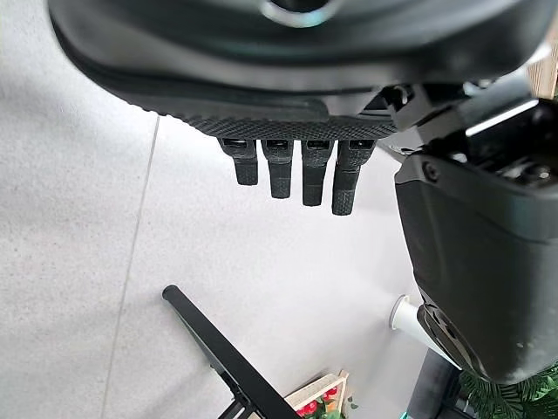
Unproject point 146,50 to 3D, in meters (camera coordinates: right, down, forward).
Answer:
(-0.027, -0.031, 0.048)

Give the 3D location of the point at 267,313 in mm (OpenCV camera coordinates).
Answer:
(-82, 305, 853)

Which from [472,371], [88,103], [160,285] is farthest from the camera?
[160,285]

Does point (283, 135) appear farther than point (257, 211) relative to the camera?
No

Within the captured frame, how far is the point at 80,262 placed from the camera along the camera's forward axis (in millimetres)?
456

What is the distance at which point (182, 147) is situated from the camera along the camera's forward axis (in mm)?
529

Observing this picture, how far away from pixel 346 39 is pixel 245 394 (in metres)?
0.433

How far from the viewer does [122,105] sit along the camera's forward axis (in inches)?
17.39

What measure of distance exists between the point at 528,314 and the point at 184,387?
815 millimetres

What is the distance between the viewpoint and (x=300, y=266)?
3.006ft

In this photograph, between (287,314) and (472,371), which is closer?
(472,371)

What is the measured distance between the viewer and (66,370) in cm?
48.1

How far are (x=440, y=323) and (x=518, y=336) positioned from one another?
0.022 meters

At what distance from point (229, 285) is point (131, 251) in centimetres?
26.9

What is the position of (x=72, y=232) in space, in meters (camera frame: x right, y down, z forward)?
(-0.364, 0.023, 0.438)

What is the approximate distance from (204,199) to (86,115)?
0.248 m

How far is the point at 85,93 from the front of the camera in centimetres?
40.4

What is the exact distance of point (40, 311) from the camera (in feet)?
1.417

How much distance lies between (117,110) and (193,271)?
0.358m

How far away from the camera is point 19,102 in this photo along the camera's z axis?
355 mm

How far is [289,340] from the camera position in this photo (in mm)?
981

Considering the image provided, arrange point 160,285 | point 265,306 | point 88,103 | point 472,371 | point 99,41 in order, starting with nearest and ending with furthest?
point 99,41 < point 472,371 < point 88,103 < point 160,285 < point 265,306

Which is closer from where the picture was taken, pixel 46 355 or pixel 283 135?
pixel 283 135
